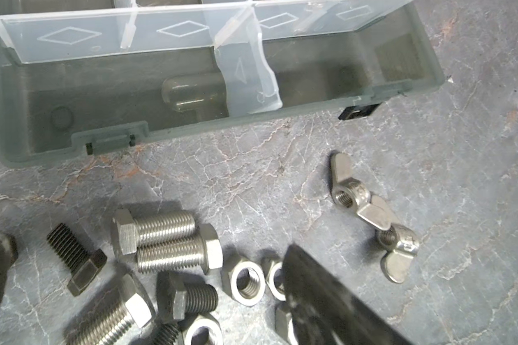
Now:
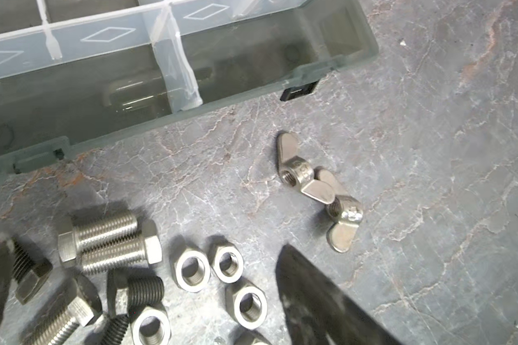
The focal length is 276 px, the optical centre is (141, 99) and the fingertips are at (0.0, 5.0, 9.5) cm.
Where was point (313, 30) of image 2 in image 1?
[368, 55]
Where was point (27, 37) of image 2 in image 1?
[112, 18]
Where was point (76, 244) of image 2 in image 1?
[136, 238]
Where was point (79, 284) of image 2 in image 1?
[135, 281]
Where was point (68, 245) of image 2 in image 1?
[129, 237]
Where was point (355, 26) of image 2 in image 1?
[418, 54]
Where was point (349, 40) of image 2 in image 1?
[410, 68]
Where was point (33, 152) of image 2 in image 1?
[109, 133]
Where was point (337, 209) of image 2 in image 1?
[391, 237]
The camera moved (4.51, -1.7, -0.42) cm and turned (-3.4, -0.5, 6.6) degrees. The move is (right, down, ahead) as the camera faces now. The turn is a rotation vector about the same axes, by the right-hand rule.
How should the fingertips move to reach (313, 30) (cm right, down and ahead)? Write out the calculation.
Match in image 1: (368, 55)
Lens distortion: small
Without the rotation = (368, 55) rotated by (3.4, 0.5, -6.6) degrees = (368, 11)
Parallax in x = 368 - 313 = 55 px
Pixels from centre = 368 - 141 = 227 px
Depth = (focal length * move right - pixels from centre * move ahead) / parallax = (276 * 4.51 - 227 * (-0.42)) / 55 = (1244.76 - (-95.34)) / 55 = 1340.1 / 55 = 24.4 cm
Right of the camera ~ 15.2 cm
Down from the camera ~ -5.8 cm
From the fingertips = (right, down, depth) - fingertips = (15.2, -5.8, 24.4) - (0.0, 5.0, 9.5) = (15.2, -10.8, 14.9) cm
Between the fingers? no
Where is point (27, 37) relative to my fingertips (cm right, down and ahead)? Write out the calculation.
Match in image 1: (112, 18)
Lens distortion: small
Without the rotation = (112, 18) rotated by (3.4, 0.5, -6.6) degrees = (104, 4)
Parallax in x = 104 - 27 = 77 px
Pixels from centre = 104 - 141 = -37 px
Depth = (focal length * move right - pixels from centre * move ahead) / parallax = (276 * 4.51 - (-37) * (-0.42)) / 77 = (1244.76 - 15.54) / 77 = 1229.22 / 77 = 16.0 cm
Right of the camera ~ -6.6 cm
Down from the camera ~ -3.3 cm
From the fingertips = (right, down, depth) - fingertips = (-6.6, -3.3, 16.0) - (0.0, 5.0, 9.5) = (-6.6, -8.3, 6.5) cm
Between the fingers? no
